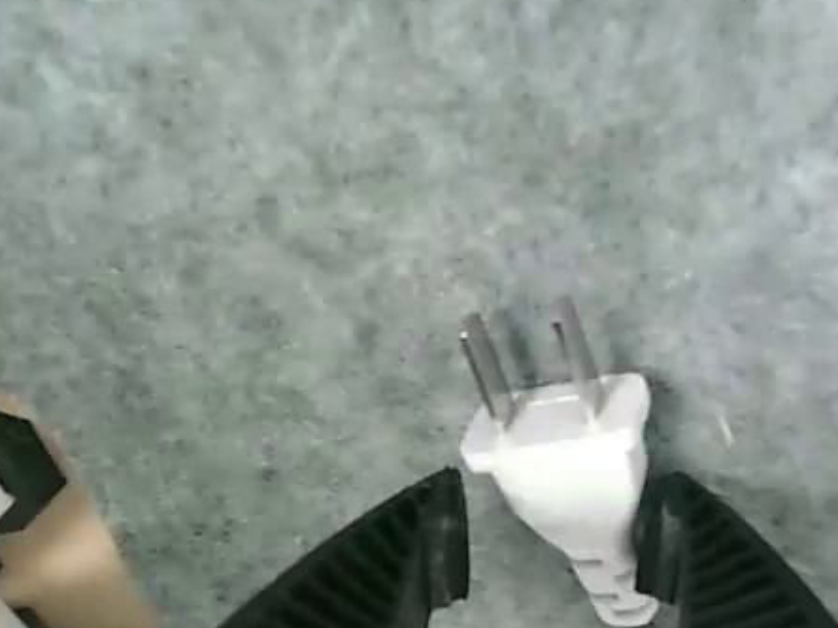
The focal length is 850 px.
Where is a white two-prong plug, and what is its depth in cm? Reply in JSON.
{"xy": [559, 447], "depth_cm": 10.7}
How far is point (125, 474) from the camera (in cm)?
13.6
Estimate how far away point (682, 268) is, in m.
0.108
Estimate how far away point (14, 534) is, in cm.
14.5
